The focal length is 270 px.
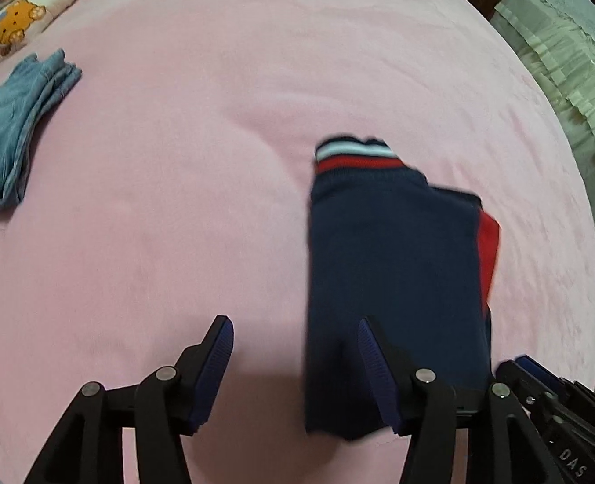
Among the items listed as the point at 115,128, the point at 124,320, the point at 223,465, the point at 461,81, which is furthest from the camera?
the point at 461,81

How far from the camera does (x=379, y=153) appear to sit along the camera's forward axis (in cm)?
20.9

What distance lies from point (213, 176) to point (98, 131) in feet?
0.54

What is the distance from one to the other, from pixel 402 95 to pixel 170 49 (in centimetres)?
30.6

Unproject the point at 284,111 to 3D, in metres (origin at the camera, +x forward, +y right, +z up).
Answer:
(0.242, -0.012, 0.127)

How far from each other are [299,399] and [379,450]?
0.08 metres

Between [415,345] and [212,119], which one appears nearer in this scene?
[415,345]

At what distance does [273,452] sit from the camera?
151 mm

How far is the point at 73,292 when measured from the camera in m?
0.17

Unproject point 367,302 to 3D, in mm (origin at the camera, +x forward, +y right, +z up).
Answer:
(171, 46, -39)

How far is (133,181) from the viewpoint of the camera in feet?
0.67

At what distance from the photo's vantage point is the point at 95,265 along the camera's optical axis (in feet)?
0.59

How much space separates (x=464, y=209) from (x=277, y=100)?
0.20m

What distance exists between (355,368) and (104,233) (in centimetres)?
22.2

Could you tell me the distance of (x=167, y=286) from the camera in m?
0.18

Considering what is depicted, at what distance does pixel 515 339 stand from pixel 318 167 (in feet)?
0.84

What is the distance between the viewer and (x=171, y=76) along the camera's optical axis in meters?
0.25

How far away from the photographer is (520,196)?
244 millimetres

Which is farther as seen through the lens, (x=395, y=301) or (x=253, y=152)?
(x=253, y=152)

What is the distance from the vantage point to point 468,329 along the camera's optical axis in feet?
0.54

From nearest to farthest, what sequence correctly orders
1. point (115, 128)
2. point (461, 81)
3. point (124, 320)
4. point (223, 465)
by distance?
point (223, 465)
point (124, 320)
point (115, 128)
point (461, 81)

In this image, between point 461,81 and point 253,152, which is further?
point 461,81

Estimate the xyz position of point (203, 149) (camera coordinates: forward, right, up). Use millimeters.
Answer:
(220, -82, 82)
